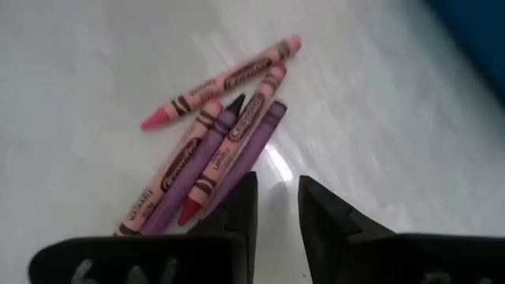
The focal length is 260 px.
Q: side-to-side offset of the crayons located at (213, 158) from fingertips
A rough figure will do.
A: 3cm to the left
Q: Approach-axis distance from fingertips to the crayons located at (213, 158), please. A rough figure will do.
A: 2cm
